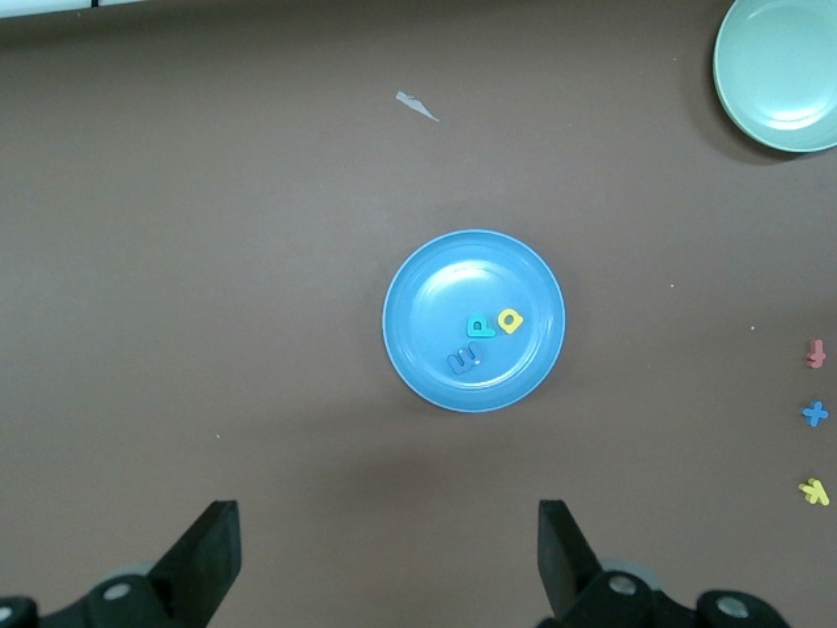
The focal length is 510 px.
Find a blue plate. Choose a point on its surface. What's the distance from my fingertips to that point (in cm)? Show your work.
Where the fingertips would meet: at (390, 511), depth ~ 16.4 cm
Blue plate: at (425, 353), depth ~ 56.1 cm
Forward = object depth - fingertip depth = 56.1 - 16.4 = 39.7 cm
Right of the fingertips ~ 1.4 cm
Down from the fingertips ~ -2.5 cm
Straight-line distance = sqrt(forward**2 + right**2 + down**2) = sqrt(39.7**2 + 1.4**2 + (-2.5)**2) = 39.8 cm
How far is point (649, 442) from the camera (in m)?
0.583
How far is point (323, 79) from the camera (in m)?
0.551
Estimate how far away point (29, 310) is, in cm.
55.3
